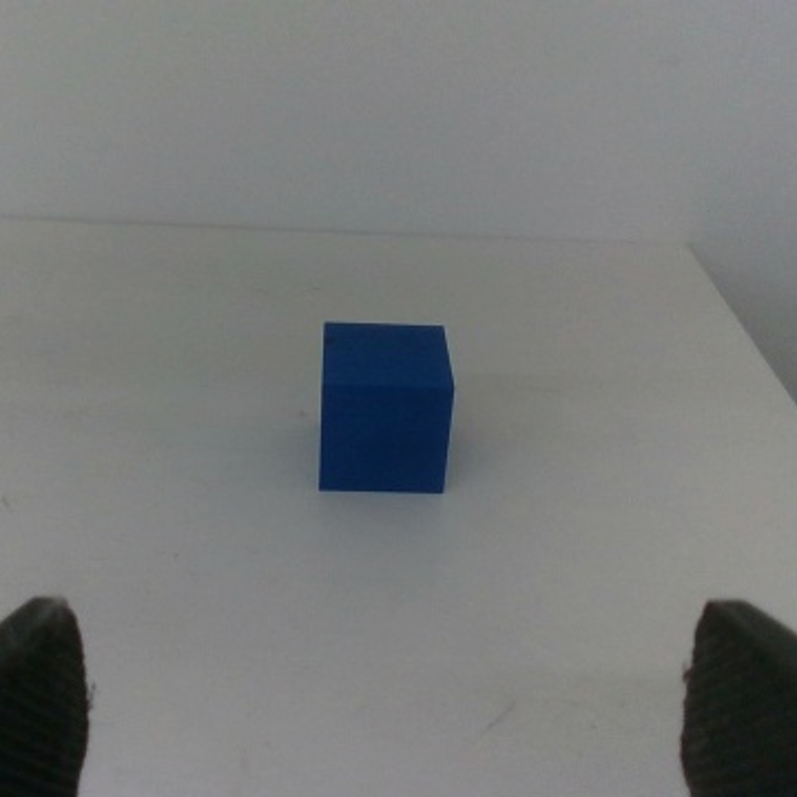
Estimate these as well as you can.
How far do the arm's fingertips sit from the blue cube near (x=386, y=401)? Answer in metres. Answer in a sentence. The gap is 0.262 meters.
